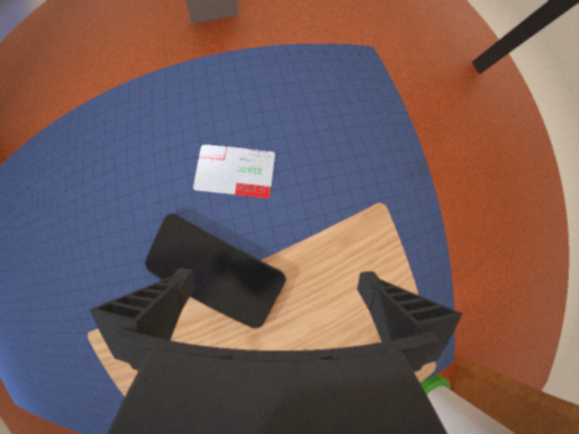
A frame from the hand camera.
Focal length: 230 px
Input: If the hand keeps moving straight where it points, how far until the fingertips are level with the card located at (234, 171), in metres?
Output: About 0.128 m along the axis.
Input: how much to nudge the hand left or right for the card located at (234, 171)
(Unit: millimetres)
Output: For the card located at (234, 171): 46 mm to the left.
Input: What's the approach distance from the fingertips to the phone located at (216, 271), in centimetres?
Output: 8.1 cm ahead.
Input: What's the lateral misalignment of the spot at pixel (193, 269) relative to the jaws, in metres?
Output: Roughly 0.088 m to the left for the spot at pixel (193, 269).
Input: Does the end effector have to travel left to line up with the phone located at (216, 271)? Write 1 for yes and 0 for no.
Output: 1
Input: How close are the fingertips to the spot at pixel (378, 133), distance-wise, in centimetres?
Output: 24.2 cm.
